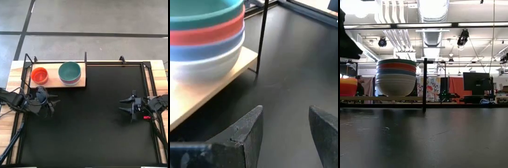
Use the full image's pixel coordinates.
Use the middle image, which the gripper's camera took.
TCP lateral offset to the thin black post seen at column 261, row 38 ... 3.3 cm left
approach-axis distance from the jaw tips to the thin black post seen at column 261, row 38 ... 21.4 cm
